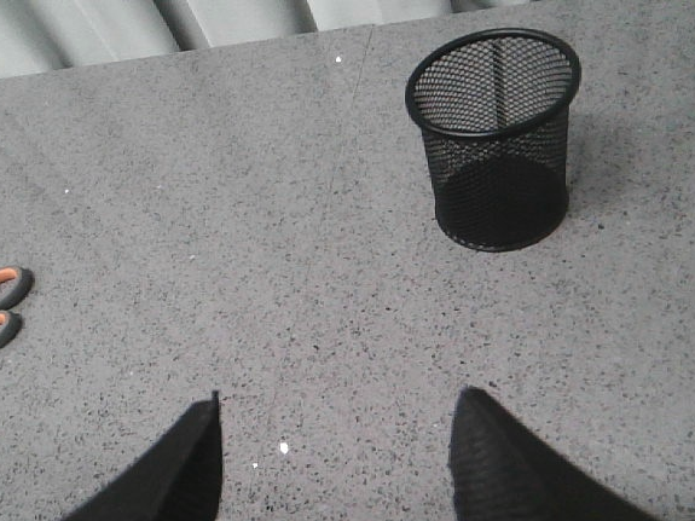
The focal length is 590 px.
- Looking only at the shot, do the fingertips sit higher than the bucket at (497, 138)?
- No.
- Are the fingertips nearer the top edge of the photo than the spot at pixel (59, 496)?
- Yes.
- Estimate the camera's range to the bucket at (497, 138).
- 28.6 centimetres.
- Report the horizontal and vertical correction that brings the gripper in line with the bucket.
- 7.9 centimetres to the right / 3.3 centimetres up.
